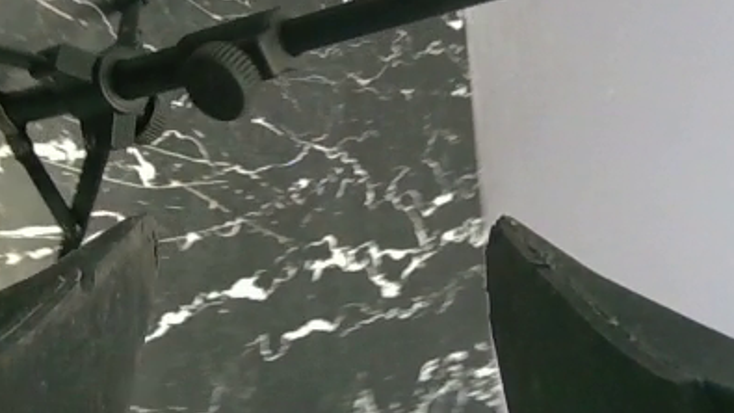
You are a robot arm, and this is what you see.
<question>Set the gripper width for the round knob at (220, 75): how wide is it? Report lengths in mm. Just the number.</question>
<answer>21</answer>
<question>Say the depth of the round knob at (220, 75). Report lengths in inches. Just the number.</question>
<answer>8.0</answer>
